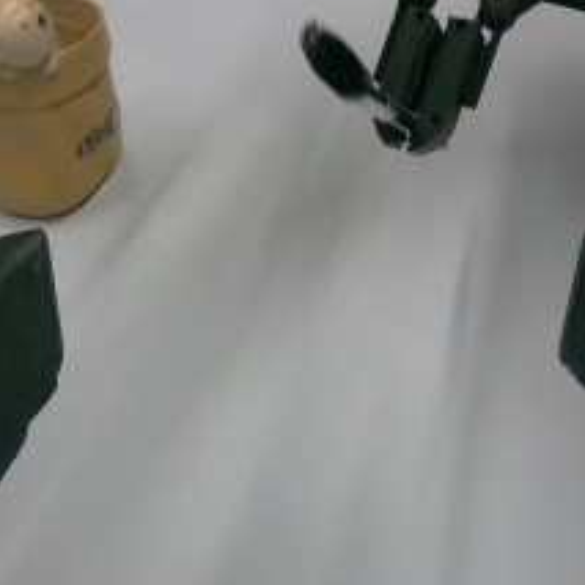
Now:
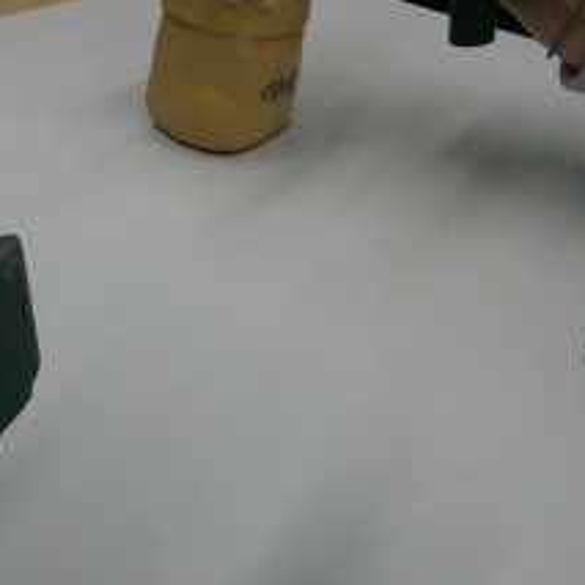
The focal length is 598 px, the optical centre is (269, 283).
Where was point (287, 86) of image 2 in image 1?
[104, 131]
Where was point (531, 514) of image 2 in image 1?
[385, 576]
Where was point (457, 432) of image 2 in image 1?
[315, 504]
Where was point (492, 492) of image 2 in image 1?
[350, 562]
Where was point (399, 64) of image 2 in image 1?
[237, 36]
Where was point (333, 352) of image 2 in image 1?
[191, 445]
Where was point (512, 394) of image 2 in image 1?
[365, 443]
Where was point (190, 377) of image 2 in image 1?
[52, 518]
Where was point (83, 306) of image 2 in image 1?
out of view
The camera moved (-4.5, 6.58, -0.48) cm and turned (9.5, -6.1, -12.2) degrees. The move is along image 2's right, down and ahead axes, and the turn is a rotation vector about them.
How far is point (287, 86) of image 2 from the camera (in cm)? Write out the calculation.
Match in image 1: (104, 131)
Lens distortion: small
Corrected for the turn = (104, 131) rotated by (-9.5, 6.1, 12.2) degrees = (198, 212)
Disparity in y = 212 − 86 = 126 px
Pixels from centre = 212 − 283 = -71 px
Depth = (focal length × move down − pixels from centre × move ahead) ÷ disparity = (598 × 6.58 − (-71) × (-0.48)) ÷ 126 = (3934.84 − 34.08) ÷ 126 = 3900.76 ÷ 126 = 31.0 cm
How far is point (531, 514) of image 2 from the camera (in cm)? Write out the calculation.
Match in image 1: (385, 576)
Lens distortion: small
Corrected for the turn = (385, 576) rotated by (-9.5, 6.1, 12.2) degrees = (383, 748)
Disparity in y = 748 − 514 = 234 px
Pixels from centre = 748 − 283 = 465 px
Depth = (focal length × move down − pixels from centre × move ahead) ÷ disparity = (598 × 6.58 − 465 × (-0.48)) ÷ 234 = (3934.84 − (-223.2)) ÷ 234 = 4158.04 ÷ 234 = 17.8 cm
